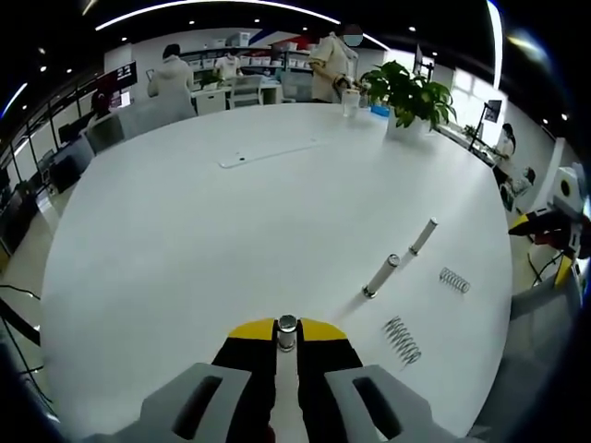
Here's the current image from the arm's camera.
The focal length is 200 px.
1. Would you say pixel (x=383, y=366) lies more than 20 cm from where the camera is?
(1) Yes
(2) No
2
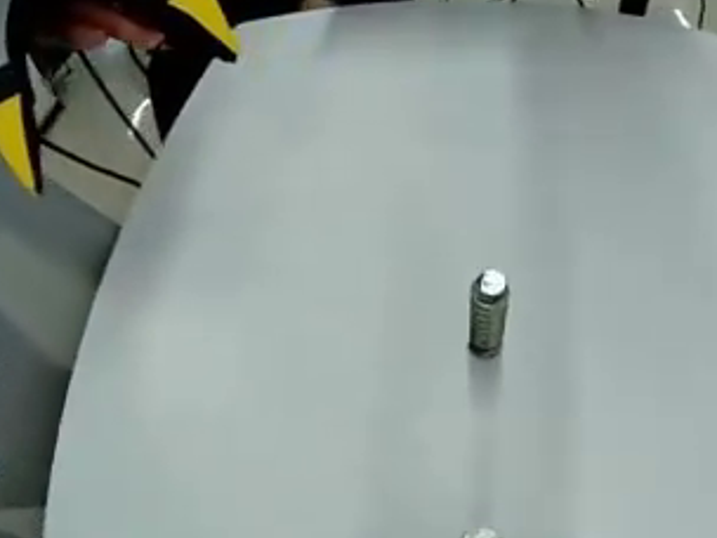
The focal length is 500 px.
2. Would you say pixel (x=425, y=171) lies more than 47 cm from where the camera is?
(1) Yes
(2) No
2
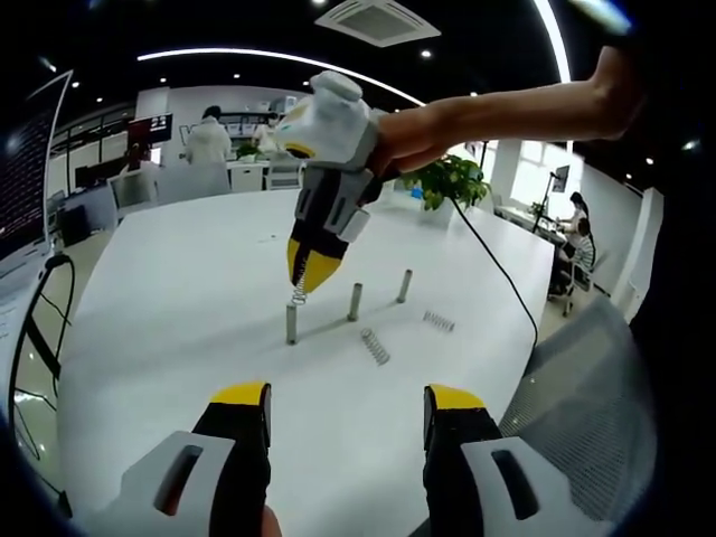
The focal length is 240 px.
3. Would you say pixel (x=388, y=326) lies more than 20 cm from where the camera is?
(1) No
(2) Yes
2
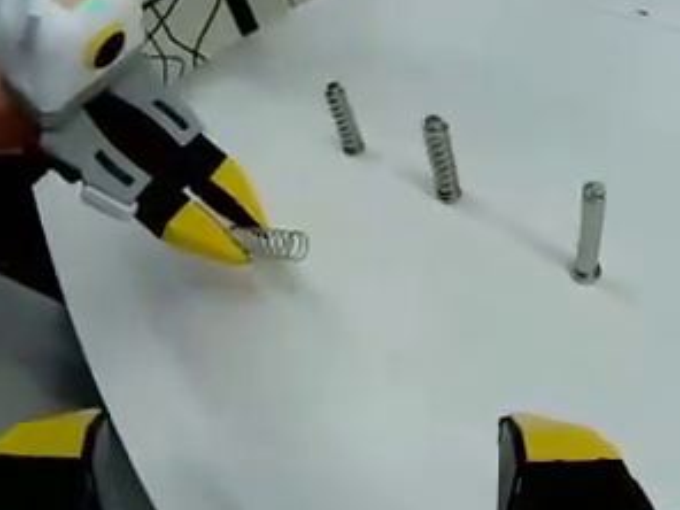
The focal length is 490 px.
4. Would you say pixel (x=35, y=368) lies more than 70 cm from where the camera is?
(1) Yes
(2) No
2
